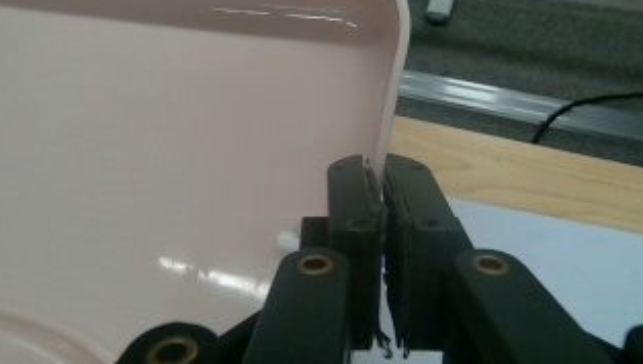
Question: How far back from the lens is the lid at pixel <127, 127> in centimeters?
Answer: 19.5

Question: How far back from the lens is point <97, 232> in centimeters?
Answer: 19.3

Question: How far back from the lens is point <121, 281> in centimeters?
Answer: 18.8

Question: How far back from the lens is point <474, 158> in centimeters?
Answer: 32.3

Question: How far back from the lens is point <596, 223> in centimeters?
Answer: 29.1

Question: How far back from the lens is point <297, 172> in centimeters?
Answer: 17.5

